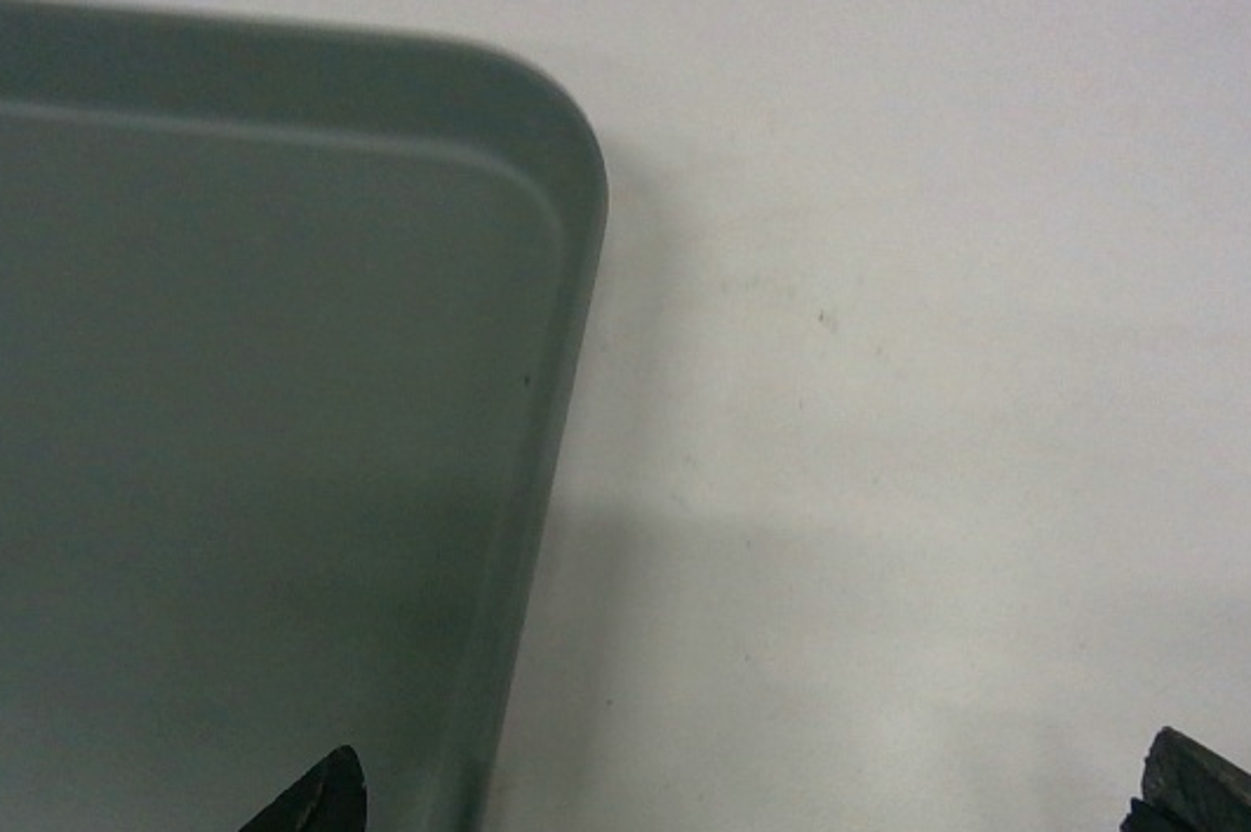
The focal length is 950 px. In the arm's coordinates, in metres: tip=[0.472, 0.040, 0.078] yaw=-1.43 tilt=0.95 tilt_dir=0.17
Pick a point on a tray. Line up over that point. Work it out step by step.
Tray: pixel (243, 283)
Where the gripper would land: (738, 809)
Offset right in the picture ≈ -0.079 m
Offset up in the picture ≈ 0.080 m
Picture right, in the arm's axes = (cos(yaw), sin(yaw)) = (cos(-1.43), sin(-1.43)) = (0.140, -0.990)
Picture up, in the arm's axes = (-sin(yaw), cos(yaw)) = (0.990, 0.140)
Move = offset right × picture right + offset up × picture up = -0.079 × (0.140, -0.990) + 0.080 × (0.990, 0.140) = (0.068, 0.089) m
Goal = tip + move = (0.472, 0.040) + (0.068, 0.089) = (0.540, 0.129) m
Length of the move = √(0.068² + 0.089²) = 0.112 m
Lined up already (within 0.02 m)? 0.112 ≥ 0.02, so no
